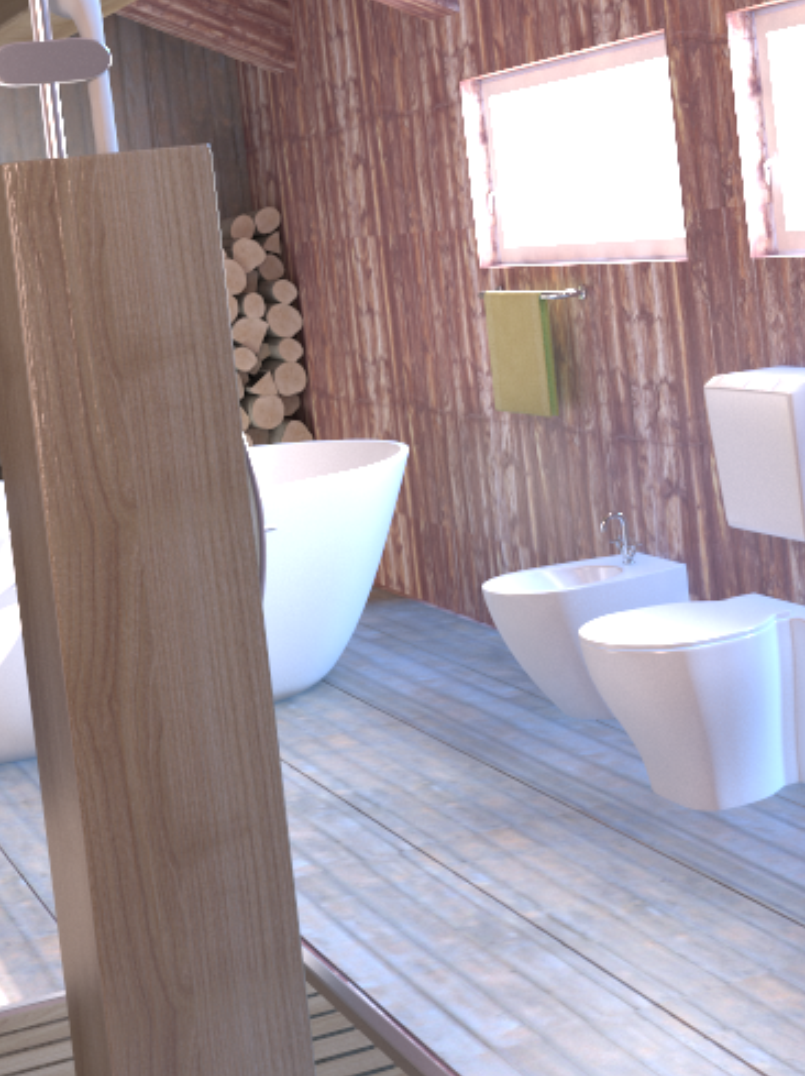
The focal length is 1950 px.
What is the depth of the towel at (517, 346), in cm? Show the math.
Edges: (516, 291), (528, 414)
Real size ≈ 36.3 cm
Apparent size = √((528 - 516)² + (414 - 291)²) = 124 px
Depth = focal length × real size / apparent size = 1950 × 36.3 / 124 = 570.8 cm
